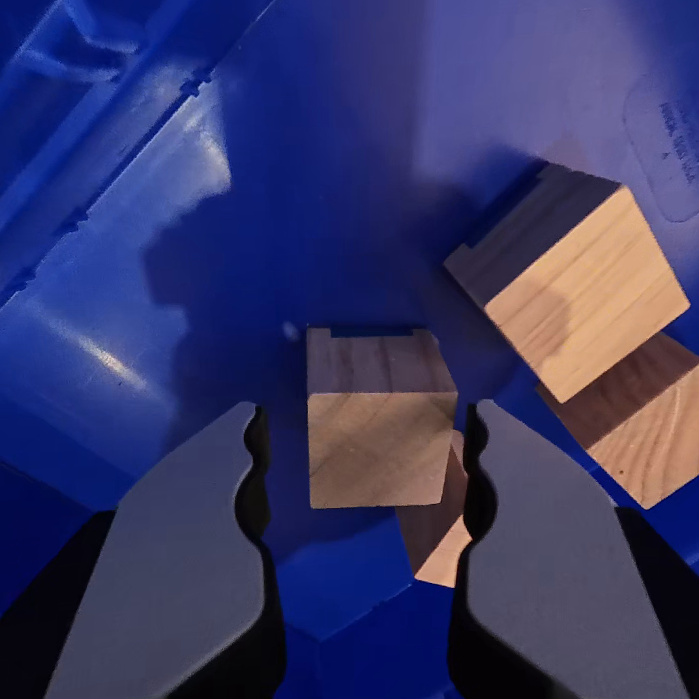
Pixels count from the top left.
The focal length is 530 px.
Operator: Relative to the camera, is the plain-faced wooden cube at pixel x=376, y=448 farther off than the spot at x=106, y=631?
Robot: Yes.
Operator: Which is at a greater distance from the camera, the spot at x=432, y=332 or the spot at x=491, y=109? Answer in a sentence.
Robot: I'd go with the spot at x=432, y=332.
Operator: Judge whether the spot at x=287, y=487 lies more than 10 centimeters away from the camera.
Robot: Yes.
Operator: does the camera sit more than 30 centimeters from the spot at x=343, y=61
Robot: No.
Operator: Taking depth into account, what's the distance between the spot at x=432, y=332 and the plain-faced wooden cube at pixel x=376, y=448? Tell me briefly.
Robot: roughly 4.8 centimeters
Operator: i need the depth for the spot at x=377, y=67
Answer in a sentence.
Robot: It's roughly 13.9 centimeters from the lens.
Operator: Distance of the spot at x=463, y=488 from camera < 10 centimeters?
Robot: No.
